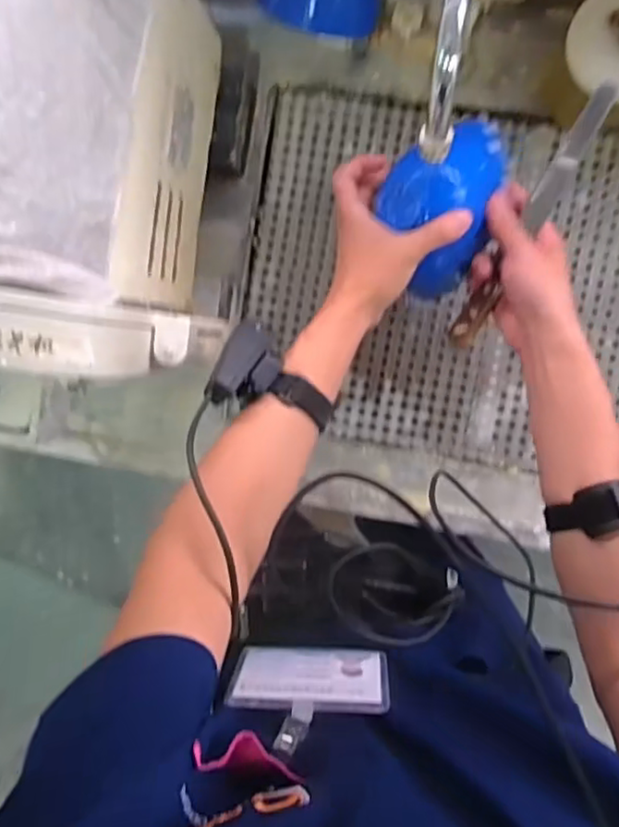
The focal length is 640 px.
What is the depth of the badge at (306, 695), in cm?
41.7
